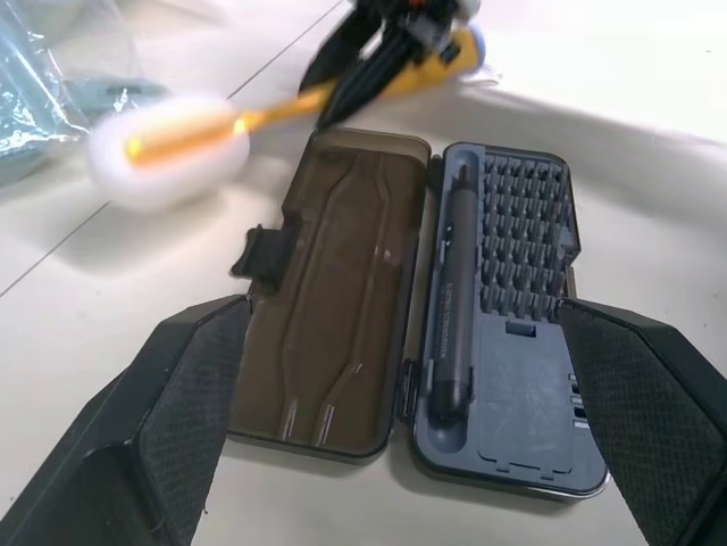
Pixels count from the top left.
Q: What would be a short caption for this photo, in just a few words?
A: Open tool case between gripper fingers
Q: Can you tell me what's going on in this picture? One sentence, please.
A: An open case holding a dark pen-shaped tool and rows of small bits lies on a white surface between two black gripper fingers, with a blurry yellow-handled object and some clear plastic behind it.
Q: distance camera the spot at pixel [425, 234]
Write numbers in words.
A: two hundred fifty-five millimetres
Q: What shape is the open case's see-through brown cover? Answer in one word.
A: Rectangular
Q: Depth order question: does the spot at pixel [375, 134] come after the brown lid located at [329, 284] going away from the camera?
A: yes
